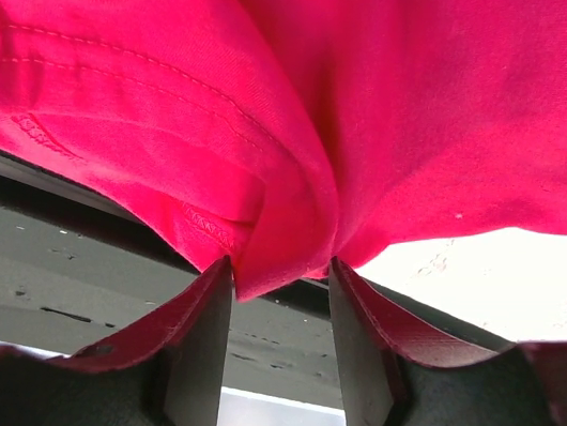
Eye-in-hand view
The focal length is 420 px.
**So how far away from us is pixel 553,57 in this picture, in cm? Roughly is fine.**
10

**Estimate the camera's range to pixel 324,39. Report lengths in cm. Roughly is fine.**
10

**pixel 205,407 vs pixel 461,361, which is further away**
pixel 205,407

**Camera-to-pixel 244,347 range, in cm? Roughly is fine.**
24

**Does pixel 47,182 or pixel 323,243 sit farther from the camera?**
pixel 47,182

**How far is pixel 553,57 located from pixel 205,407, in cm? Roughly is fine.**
12

